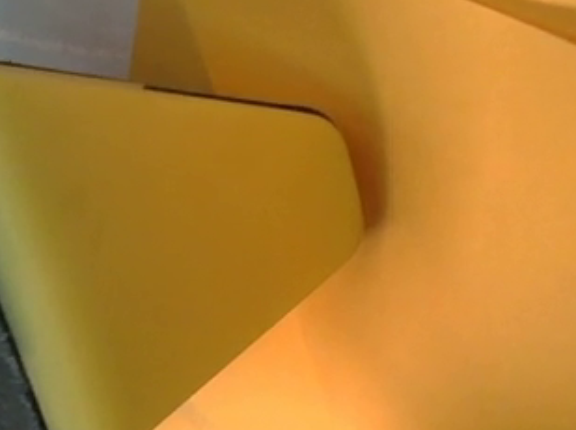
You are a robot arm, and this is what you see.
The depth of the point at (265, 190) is 7 cm.
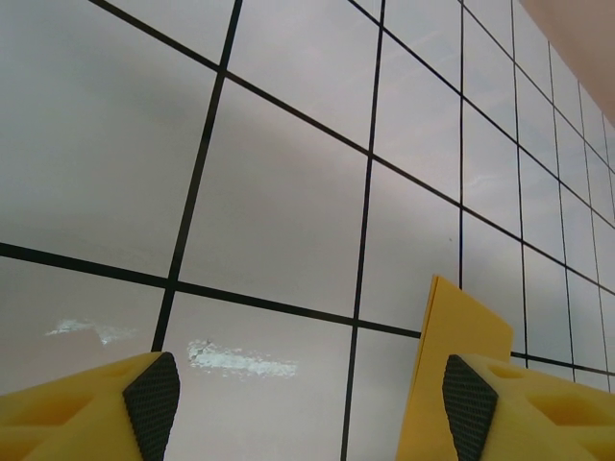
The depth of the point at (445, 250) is 26 cm.
